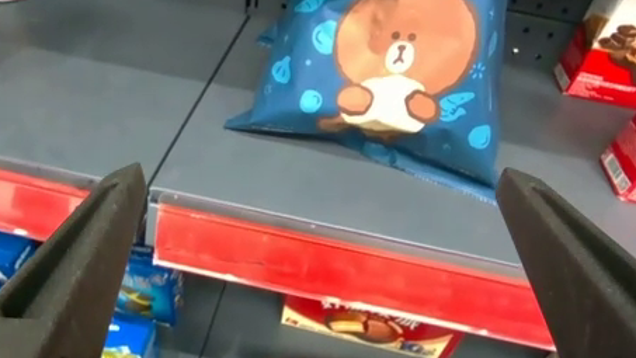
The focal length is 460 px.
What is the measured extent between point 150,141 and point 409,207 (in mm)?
188

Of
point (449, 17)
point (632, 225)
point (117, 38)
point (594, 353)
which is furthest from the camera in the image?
point (117, 38)

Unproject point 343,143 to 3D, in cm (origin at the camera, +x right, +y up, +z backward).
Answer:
(1.8, 2.6, -35.1)

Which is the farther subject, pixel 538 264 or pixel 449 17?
pixel 449 17

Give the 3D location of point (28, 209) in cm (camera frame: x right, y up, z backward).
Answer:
(-19.0, -2.0, -28.9)

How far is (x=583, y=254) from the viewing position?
9.3 cm

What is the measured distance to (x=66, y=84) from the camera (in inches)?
14.04

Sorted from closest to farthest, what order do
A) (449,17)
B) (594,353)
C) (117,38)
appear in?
(594,353) < (449,17) < (117,38)

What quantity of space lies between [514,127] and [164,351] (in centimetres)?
53.5

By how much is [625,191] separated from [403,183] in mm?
170

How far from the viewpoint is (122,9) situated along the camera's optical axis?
0.467 m

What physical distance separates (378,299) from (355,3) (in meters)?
0.188

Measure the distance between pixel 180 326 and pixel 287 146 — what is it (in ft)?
1.442

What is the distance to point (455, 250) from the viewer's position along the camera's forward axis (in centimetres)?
29.5

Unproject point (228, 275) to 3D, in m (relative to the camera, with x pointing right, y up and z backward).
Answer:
(-0.058, -0.063, -0.291)

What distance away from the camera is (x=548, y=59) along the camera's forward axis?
1.651ft

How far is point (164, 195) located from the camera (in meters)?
0.287

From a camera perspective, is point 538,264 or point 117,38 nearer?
point 538,264

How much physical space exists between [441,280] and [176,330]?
0.493 metres

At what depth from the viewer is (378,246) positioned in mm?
289

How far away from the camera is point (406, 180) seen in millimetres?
338

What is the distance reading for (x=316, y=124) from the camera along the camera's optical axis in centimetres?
31.4

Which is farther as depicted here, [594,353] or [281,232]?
[281,232]
